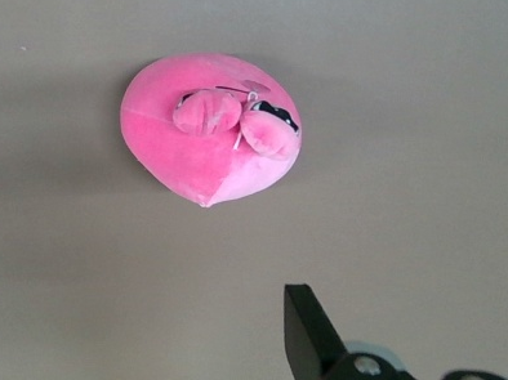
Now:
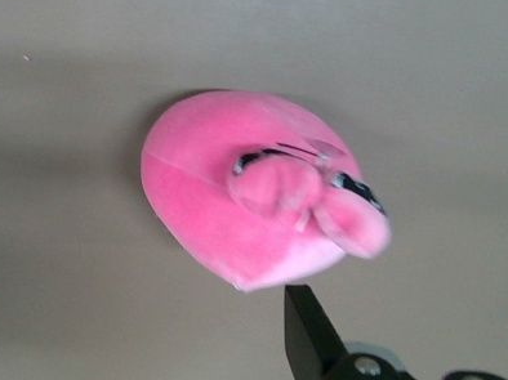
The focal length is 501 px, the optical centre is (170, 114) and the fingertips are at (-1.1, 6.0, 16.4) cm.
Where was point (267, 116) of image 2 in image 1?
[209, 68]
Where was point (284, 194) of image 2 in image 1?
[208, 115]
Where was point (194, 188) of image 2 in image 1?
[155, 128]
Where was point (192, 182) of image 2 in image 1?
[153, 123]
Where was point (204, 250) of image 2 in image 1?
[170, 177]
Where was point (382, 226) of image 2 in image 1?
[290, 135]
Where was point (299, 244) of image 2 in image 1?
[238, 160]
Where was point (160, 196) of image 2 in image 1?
[134, 139]
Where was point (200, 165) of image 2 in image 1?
[157, 109]
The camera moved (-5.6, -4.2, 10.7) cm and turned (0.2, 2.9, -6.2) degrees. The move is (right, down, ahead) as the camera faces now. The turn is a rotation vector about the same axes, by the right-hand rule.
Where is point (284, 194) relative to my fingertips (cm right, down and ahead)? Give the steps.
Match in image 1: (208, 115)
Lens distortion: small
With the camera's turn undone = (208, 115) rotated by (-0.2, -2.9, 6.2) degrees = (182, 119)
Shift in x = 182 - 284 = -102 px
Pixels from centre = 182 - 170 = 12 px
Depth = (focal length * move right - pixels from centre * move ahead) / shift = (501 * (-5.6) - 12 * 10.7) / (-102) = (-2805.6 - 128.4) / (-102) = -2934 / (-102) = 28.8 cm
Right of the camera = (x - centre x) * depth / focal length = (284 - 170) * 28.8 / 501 = 6.6 cm
Down from the camera = (y - centre y) * depth / focal length = (194 - 114) * 28.8 / 501 = 4.6 cm
From the fingertips = (right, down, depth) - fingertips = (6.6, 4.6, 28.8) - (-1.1, 6.0, 16.4) = (7.7, -1.4, 12.4) cm
If I closed now, would that point be between the fingertips? no
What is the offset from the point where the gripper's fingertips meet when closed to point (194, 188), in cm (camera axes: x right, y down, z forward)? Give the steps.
Match in image 1: (155, 128)
Lens distortion: small
With the camera's turn undone = (155, 128) rotated by (-0.2, -2.9, 6.2) degrees = (128, 127)
Shift in x = 128 - 194 = -66 px
Pixels from centre = 128 - 170 = -42 px
Depth = (focal length * move right - pixels from centre * move ahead) / shift = (501 * (-5.6) - (-42) * 10.7) / (-66) = (-2805.6 - (-449.4)) / (-66) = -2356.2 / (-66) = 35.7 cm
Right of the camera = (x - centre x) * depth / focal length = (194 - 170) * 35.7 / 501 = 1.7 cm
Down from the camera = (y - centre y) * depth / focal length = (188 - 114) * 35.7 / 501 = 5.3 cm
From the fingertips = (right, down, depth) - fingertips = (1.7, 5.3, 35.7) - (-1.1, 6.0, 16.4) = (2.8, -0.7, 19.3) cm
If I closed now, would that point be between the fingertips? no
